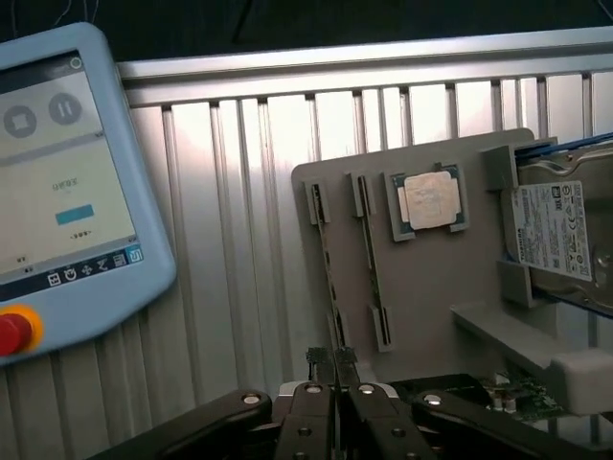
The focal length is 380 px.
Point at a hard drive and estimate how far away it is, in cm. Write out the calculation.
Location: (558, 215)
Opposite edges: (556, 153), (556, 298)
Size in the image = 298 - 153 = 145 px
Real size ≈ 10.2 cm
Depth = focal length · real size / size in the image = 380 · 10.2 / 145 = 26.7 cm
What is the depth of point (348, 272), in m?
0.32
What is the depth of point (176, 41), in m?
1.08
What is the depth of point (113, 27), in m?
1.08
